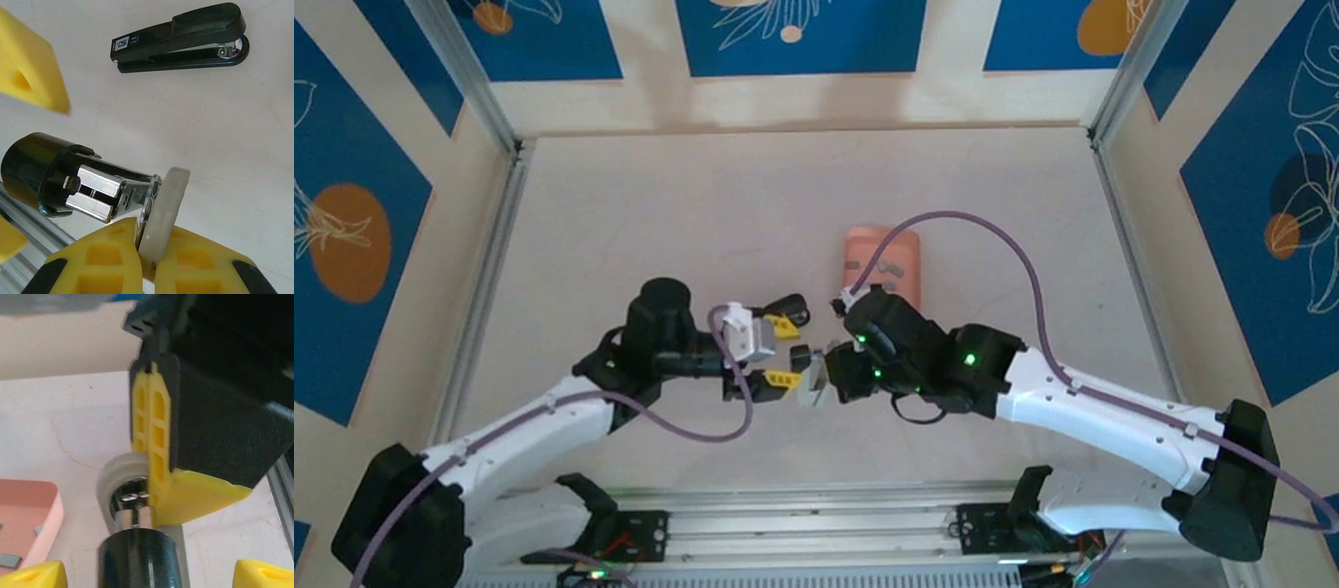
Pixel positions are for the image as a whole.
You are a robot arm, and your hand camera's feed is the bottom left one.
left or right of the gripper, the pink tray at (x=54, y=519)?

left

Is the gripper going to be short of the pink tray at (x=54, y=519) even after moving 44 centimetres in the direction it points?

no

